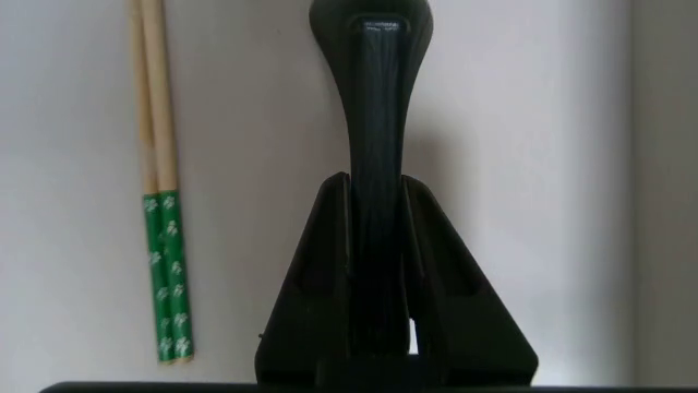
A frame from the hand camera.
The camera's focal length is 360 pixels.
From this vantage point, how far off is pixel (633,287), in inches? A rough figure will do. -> 6 inches.
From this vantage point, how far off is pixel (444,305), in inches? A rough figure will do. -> 3 inches.
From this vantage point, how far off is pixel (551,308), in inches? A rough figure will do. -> 6 inches.
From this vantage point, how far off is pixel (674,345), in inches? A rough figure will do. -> 6 inches.
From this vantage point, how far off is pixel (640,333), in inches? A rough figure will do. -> 6 inches.
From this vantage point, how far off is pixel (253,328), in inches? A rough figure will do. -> 6 inches.
